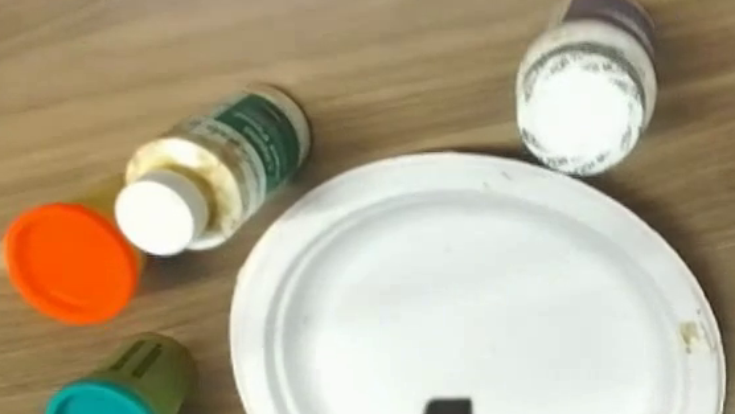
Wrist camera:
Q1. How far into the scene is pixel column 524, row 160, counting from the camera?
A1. Estimated at 39.6 cm.

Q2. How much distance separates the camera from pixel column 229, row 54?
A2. It's 41.6 cm away.

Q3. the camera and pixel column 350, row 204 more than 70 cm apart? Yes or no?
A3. No

